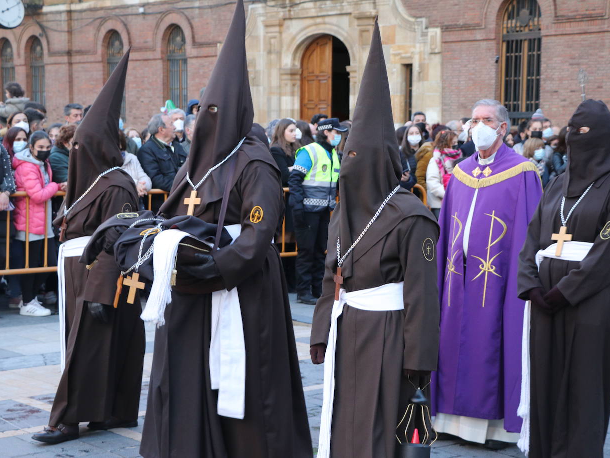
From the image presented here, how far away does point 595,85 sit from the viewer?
59.3 feet

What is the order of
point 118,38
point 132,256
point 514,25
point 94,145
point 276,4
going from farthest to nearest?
point 118,38, point 276,4, point 514,25, point 94,145, point 132,256

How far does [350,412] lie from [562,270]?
64.3 inches

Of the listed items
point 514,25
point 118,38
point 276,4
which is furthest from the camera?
point 118,38

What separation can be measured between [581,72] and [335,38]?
7.35m

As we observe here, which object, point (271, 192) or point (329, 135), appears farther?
point (329, 135)

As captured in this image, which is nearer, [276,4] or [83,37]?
[276,4]

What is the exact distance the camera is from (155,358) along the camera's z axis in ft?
15.0

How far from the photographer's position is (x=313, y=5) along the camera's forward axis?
73.8ft

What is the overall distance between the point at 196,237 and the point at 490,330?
88.4 inches

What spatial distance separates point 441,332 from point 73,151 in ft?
8.68

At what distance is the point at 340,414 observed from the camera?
425 cm

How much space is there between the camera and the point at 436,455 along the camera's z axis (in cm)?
544

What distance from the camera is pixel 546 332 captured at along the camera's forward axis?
5.02 m

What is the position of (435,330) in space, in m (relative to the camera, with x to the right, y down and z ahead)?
(0.59, 0.46, 4.07)

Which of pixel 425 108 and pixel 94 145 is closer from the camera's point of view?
pixel 94 145

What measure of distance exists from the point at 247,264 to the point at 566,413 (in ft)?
6.56

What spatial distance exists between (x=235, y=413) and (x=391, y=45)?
17.6 m

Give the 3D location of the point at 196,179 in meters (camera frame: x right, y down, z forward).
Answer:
(-0.57, -0.26, 4.66)

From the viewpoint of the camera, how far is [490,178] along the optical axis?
5774 millimetres

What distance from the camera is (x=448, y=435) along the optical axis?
587 centimetres

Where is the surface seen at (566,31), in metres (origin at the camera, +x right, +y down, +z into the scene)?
(5.40, -4.07, 18.43)

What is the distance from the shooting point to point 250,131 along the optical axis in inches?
190
